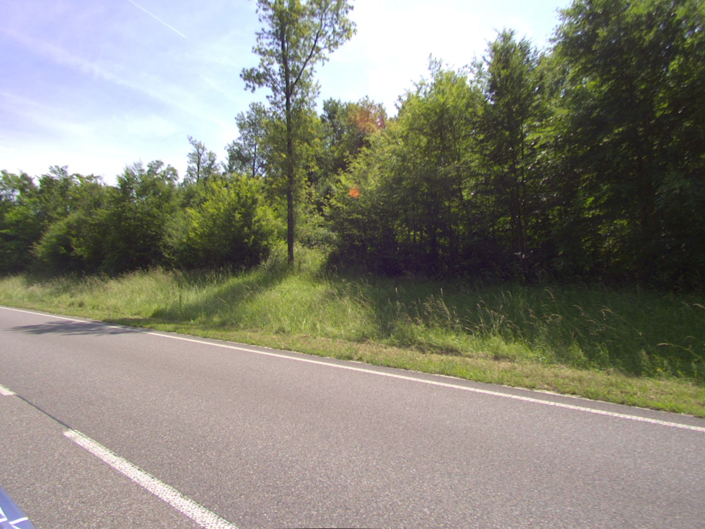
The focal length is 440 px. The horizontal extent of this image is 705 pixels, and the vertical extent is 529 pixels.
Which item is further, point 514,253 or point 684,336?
point 514,253

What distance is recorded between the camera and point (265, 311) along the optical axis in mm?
13628

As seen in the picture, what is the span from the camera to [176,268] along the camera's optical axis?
83.4 feet

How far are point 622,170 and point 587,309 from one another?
3.09 metres

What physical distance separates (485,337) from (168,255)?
2147 centimetres

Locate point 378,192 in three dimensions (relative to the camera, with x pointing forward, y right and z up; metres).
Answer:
(15.07, 0.89, 2.37)

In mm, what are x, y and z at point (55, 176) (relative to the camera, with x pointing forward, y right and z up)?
(45544, -31745, 9159)

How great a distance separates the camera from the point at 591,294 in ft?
34.9

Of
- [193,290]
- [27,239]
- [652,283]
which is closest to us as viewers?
[652,283]

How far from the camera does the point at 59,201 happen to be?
44.3 meters

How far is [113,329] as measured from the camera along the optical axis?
472 inches

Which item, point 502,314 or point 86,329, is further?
point 86,329

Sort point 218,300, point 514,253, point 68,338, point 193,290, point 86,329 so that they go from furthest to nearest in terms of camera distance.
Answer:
point 193,290 > point 218,300 > point 514,253 > point 86,329 > point 68,338

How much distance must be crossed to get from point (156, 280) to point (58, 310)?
502 cm

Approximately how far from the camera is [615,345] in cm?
812

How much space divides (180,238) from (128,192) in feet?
21.7

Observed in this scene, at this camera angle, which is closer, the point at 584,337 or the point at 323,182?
the point at 584,337

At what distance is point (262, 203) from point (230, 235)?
7.87ft

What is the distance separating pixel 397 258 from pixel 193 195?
4154 centimetres

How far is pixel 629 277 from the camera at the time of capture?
38.1ft

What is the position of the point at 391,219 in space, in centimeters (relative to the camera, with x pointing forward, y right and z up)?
(1660, 147, 165)

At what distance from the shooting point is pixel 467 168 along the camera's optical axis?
13052mm

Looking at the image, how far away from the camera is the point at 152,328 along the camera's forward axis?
1176 centimetres
